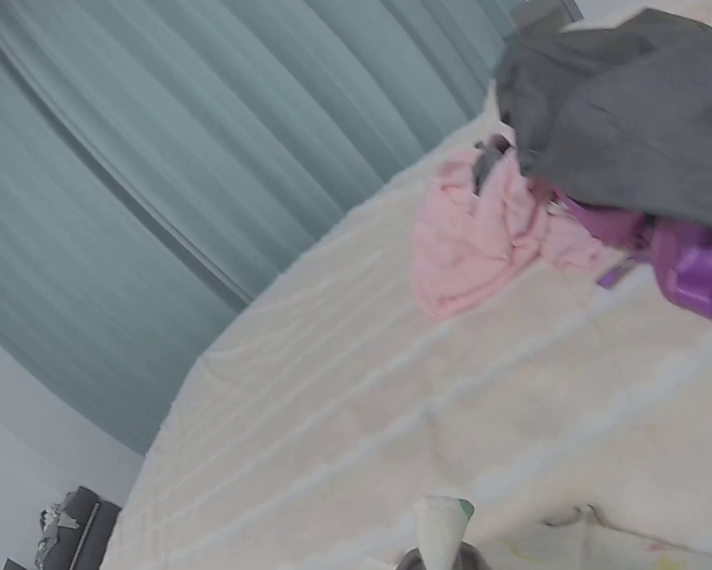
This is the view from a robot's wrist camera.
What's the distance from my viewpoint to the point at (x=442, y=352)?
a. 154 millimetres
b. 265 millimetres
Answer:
b
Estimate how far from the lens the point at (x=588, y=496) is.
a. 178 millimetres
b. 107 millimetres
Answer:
b
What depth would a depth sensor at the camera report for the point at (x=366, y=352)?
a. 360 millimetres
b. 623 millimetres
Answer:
a
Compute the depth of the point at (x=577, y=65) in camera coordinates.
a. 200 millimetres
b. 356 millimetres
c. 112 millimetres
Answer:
a
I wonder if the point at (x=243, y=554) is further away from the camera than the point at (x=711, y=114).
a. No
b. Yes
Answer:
b
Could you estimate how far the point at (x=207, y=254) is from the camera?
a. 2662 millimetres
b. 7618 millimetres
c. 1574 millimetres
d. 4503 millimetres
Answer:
c
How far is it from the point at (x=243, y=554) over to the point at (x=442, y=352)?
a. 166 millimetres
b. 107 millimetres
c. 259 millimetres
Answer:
c
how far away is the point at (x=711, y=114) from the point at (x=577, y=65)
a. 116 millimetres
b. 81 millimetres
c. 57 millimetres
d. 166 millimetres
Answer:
a
